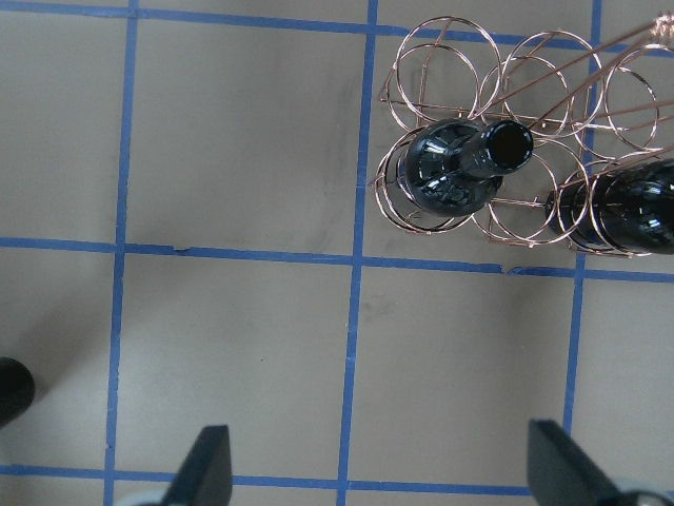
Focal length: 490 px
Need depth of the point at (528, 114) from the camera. 20.1 inches.
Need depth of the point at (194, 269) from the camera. 19.9 inches.
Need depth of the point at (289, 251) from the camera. 20.0 inches.
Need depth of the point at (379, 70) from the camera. 19.8 inches.
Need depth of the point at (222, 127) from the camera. 19.7 inches.
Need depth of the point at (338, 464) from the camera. 20.5 inches.
